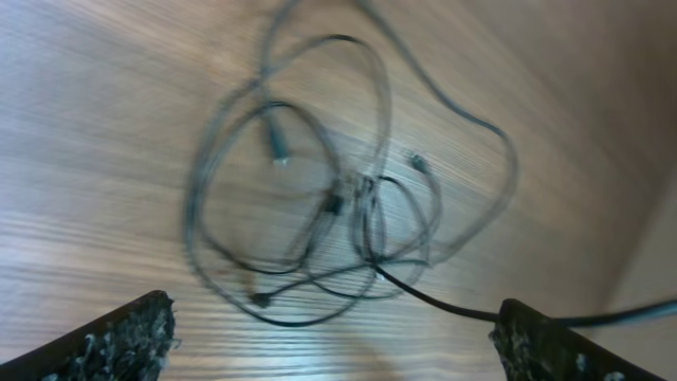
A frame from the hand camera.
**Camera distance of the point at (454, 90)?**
13.6 in.

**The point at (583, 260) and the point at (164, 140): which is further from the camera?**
The point at (583, 260).

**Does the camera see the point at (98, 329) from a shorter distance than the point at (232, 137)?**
Yes.

